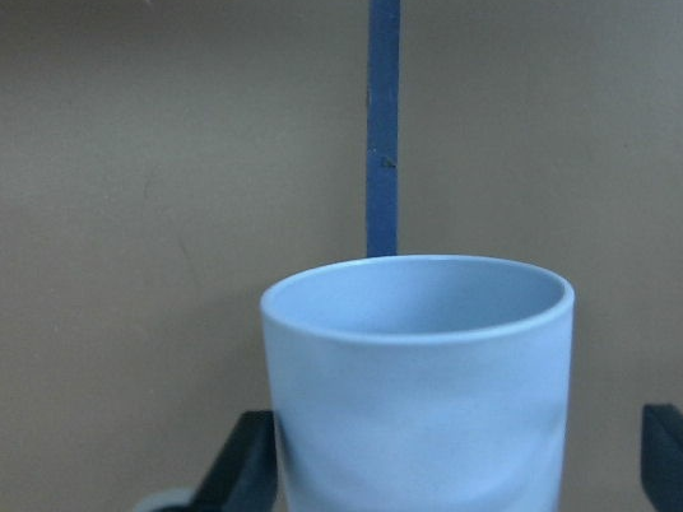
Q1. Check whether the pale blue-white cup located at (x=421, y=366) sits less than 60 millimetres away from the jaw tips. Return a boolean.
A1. True

